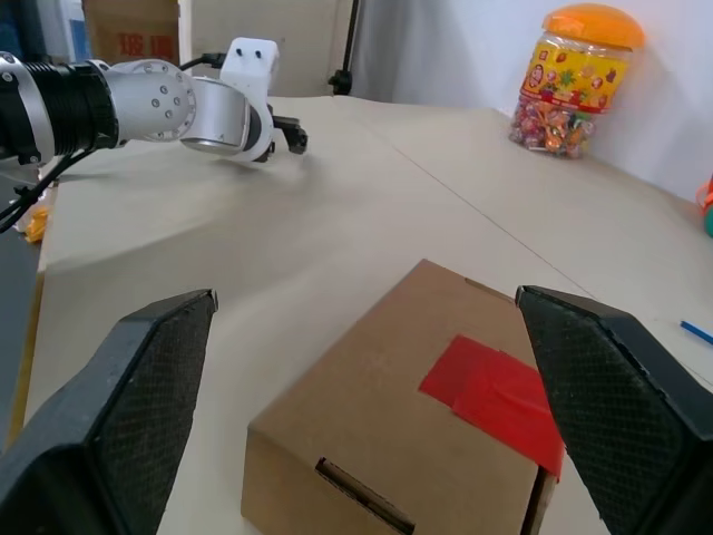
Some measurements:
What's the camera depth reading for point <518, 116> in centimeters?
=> 79.1 cm
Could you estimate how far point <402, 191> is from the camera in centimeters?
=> 52.4 cm
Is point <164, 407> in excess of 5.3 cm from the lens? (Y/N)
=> Y
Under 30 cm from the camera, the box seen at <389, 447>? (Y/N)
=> Y
